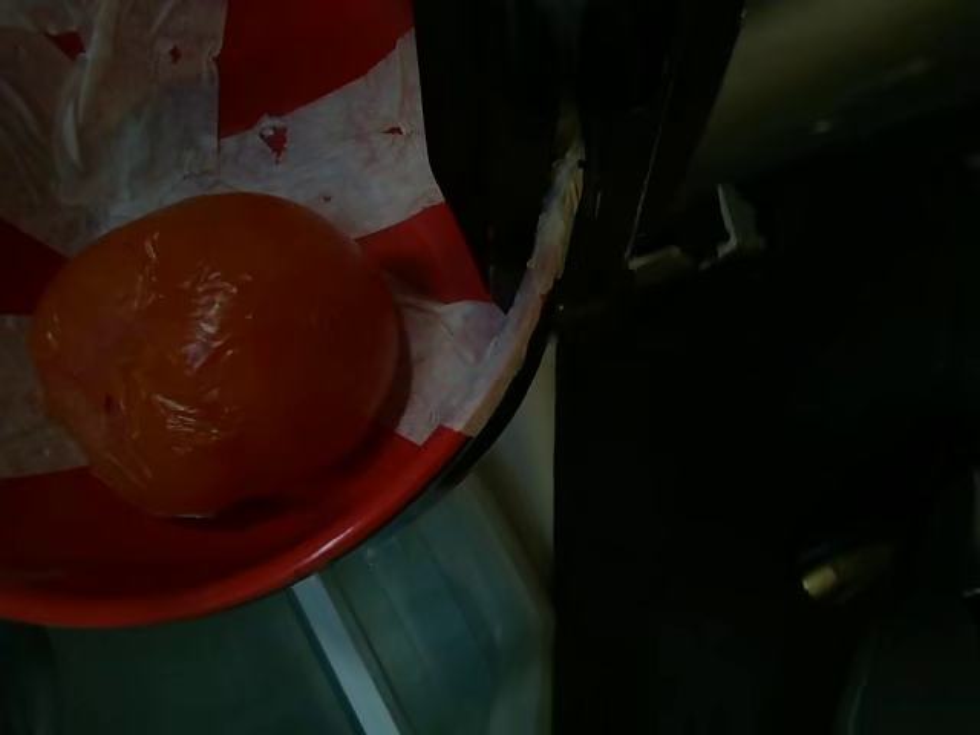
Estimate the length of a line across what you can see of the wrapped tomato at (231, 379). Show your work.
Physical span ≈ 5.0 cm
Opposite edges: (159, 210), (278, 489)
Apparent span = √((278 - 159)² + (489 - 210)²) = 303 px
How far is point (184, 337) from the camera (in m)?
0.090
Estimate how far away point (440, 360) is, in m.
0.118
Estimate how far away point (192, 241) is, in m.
0.098
